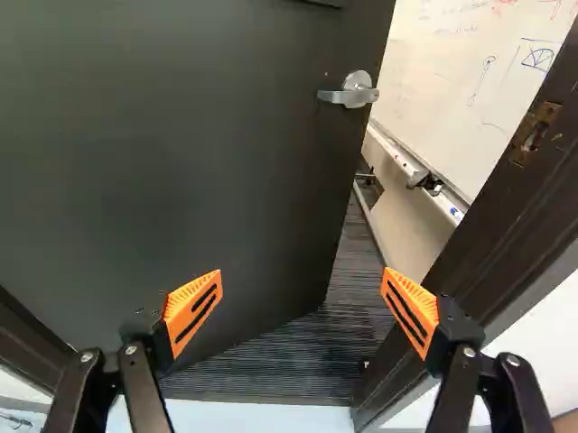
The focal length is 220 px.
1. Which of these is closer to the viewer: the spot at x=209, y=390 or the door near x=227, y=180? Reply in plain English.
In the depth comparison of the spot at x=209, y=390 and the door near x=227, y=180, the closer one is the door near x=227, y=180.
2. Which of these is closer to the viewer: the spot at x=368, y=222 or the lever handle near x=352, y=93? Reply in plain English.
In the depth comparison of the spot at x=368, y=222 and the lever handle near x=352, y=93, the closer one is the lever handle near x=352, y=93.
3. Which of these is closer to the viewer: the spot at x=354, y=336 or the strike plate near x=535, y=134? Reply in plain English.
In the depth comparison of the spot at x=354, y=336 and the strike plate near x=535, y=134, the closer one is the strike plate near x=535, y=134.
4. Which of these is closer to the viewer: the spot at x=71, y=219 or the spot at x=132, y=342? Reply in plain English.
In the depth comparison of the spot at x=71, y=219 and the spot at x=132, y=342, the closer one is the spot at x=132, y=342.
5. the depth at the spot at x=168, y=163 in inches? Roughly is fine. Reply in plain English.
The camera depth at the spot at x=168, y=163 is 18 inches.
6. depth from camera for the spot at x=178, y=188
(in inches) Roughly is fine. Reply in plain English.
Looking through the camera, the spot at x=178, y=188 is about 19 inches away.
